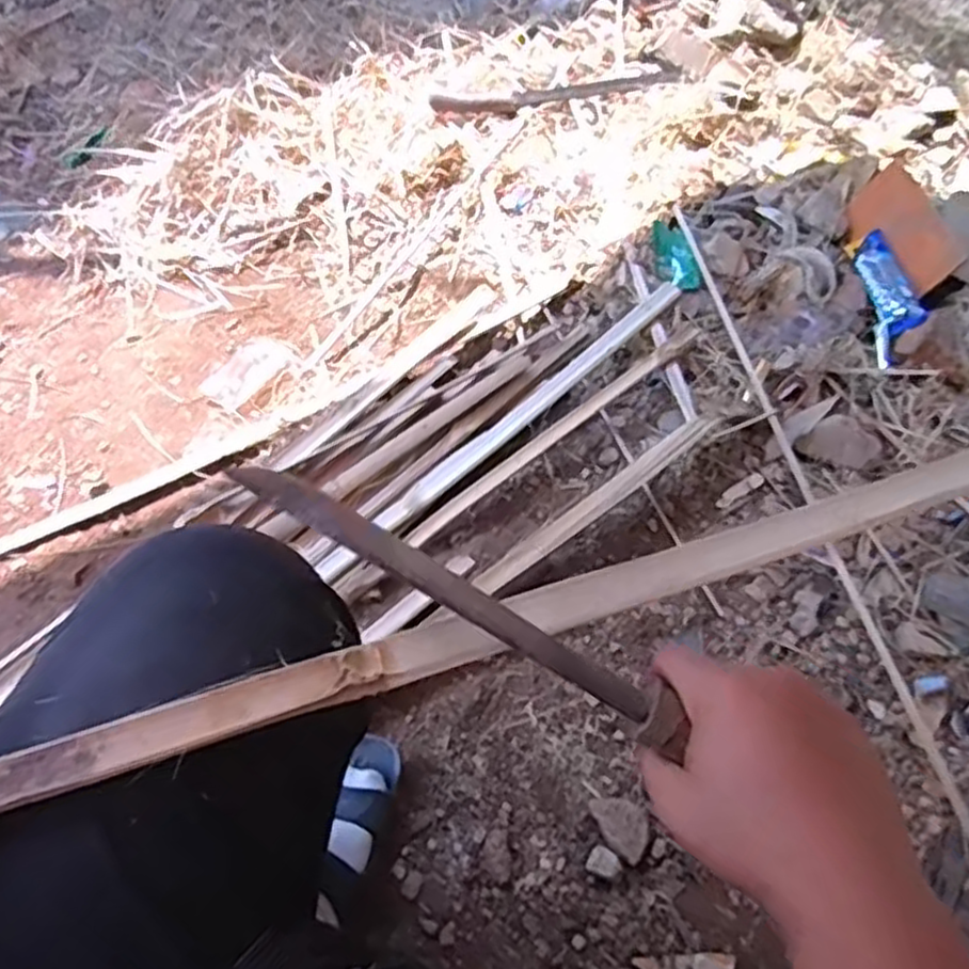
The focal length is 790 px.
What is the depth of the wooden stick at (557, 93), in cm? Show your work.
Endpoints: (430, 107), (677, 81)
Actual size: about 38.6 cm
Apparent size = sqrt((677 - 430)^2 + (107 - 81)^2) = 248 px
Depth = focal length * actual size / apparent size = 790 * 38.6 / 248 = 123.0 cm
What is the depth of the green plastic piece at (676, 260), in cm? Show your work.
Endpoints: (656, 220), (688, 292)
Actual size: about 10.6 cm
Apparent size = sqrt((688 - 656)^2 + (292 - 220)^2) = 79 px
Depth = focal length * actual size / apparent size = 790 * 10.6 / 79 = 106.0 cm
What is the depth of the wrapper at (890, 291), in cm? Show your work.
Endpoints: (860, 242), (891, 366)
Actual size: about 16.1 cm
Apparent size = sqrt((891 - 860)^2 + (366 - 242)^2) = 128 px
Depth = focal length * actual size / apparent size = 790 * 16.1 / 128 = 99.4 cm
